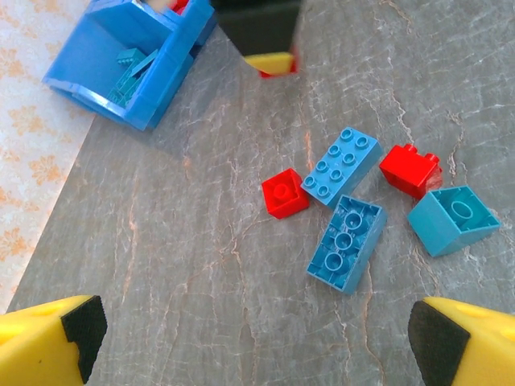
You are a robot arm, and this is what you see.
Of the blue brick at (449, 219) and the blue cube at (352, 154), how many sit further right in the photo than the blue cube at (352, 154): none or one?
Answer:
one
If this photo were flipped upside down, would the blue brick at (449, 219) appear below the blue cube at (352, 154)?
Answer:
no
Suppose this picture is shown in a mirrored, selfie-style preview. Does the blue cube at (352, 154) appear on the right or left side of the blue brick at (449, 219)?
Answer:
right
